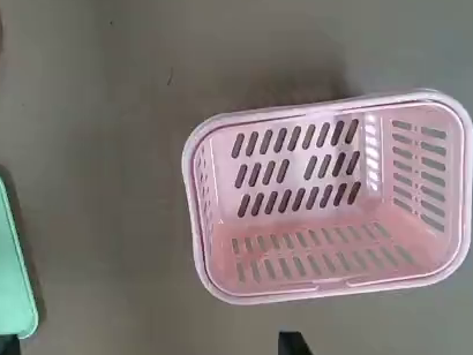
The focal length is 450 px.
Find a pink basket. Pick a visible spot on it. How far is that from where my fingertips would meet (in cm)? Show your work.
Where the fingertips would meet: pixel (153, 335), depth ≈ 15.6 cm
Pink basket: pixel (327, 199), depth ≈ 58.9 cm
Ahead = object depth − fingertip depth = 58.9 − 15.6 = 43.3 cm
Right of the fingertips ≈ 20.5 cm
Down from the fingertips ≈ -2.8 cm
Straight-line distance = √(ahead² + right² + down²) = √(43.3² + 20.5² + (-2.8)²) = 48.0 cm
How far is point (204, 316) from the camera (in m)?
0.64
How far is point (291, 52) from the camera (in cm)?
54.5
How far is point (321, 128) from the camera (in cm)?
56.6
